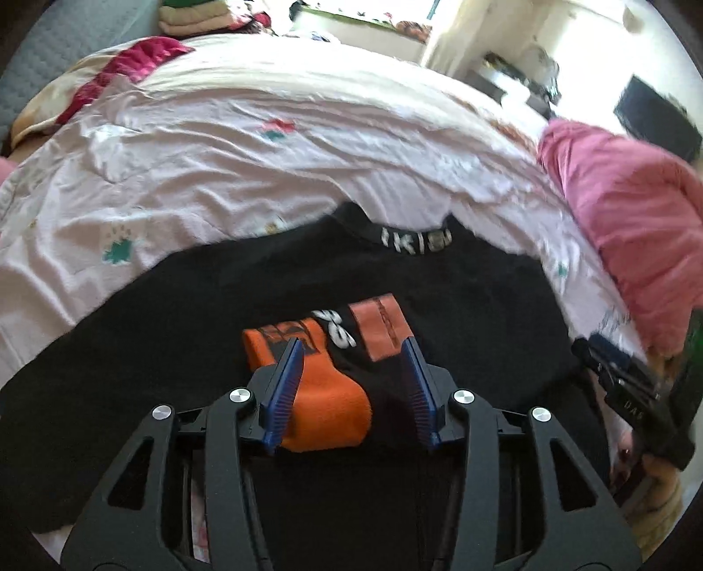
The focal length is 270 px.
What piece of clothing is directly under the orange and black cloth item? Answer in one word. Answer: Shirt
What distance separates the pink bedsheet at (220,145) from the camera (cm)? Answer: roughly 28.0 centimeters
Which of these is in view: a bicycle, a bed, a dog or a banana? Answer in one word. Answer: Bed
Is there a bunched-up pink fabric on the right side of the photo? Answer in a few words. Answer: Yes, there is.
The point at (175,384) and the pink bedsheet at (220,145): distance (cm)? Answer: roughly 28.2 centimeters
